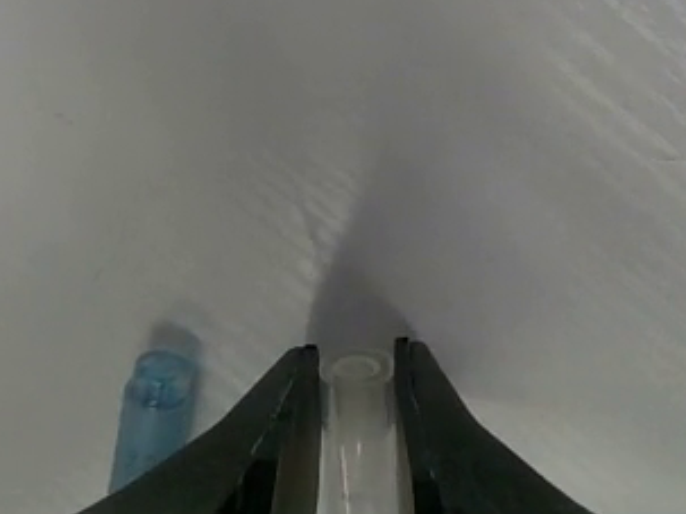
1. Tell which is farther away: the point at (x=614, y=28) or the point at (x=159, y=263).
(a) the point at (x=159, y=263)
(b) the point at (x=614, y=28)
a
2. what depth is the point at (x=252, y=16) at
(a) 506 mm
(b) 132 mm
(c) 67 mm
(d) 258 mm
b
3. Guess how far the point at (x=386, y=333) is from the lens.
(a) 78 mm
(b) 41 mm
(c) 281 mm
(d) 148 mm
d
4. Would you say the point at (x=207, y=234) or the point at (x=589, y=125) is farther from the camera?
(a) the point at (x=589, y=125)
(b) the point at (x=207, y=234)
b
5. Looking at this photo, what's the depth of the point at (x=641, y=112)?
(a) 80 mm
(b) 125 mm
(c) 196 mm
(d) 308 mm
b
